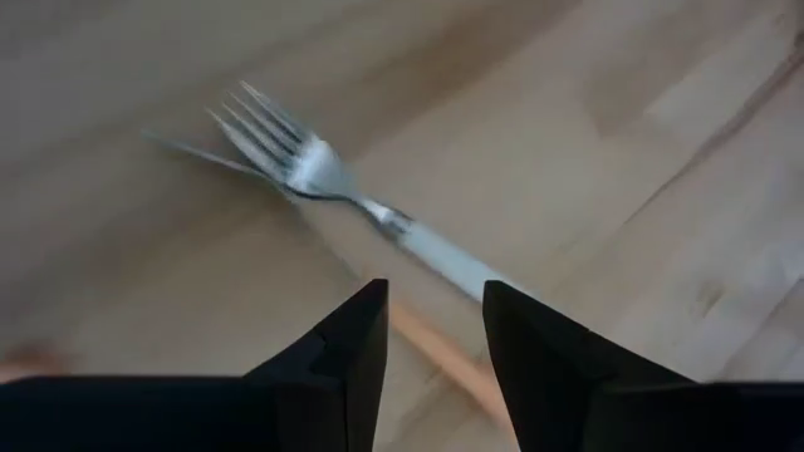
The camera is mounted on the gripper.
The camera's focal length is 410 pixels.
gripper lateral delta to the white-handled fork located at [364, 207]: 27 millimetres to the left
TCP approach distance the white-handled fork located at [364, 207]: 66 millimetres
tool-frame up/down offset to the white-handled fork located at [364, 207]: 6 millimetres up
